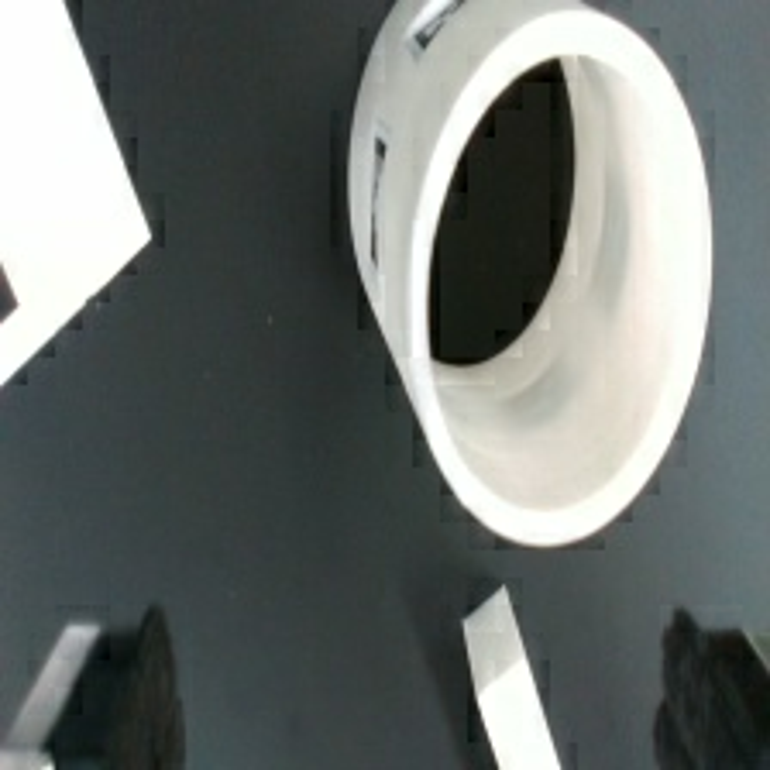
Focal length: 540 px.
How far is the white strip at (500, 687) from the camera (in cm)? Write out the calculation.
Physical size ≈ 2.2 cm
Edges: (475, 695), (531, 678)
Size in the image = √((531 − 475)² + (695 − 678)²) = 59 px
Depth = focal length × physical size ÷ size in the image = 540 × 2.2 ÷ 59 = 20.1 cm
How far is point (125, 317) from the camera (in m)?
0.208
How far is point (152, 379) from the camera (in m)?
0.213
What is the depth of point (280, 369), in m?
0.215
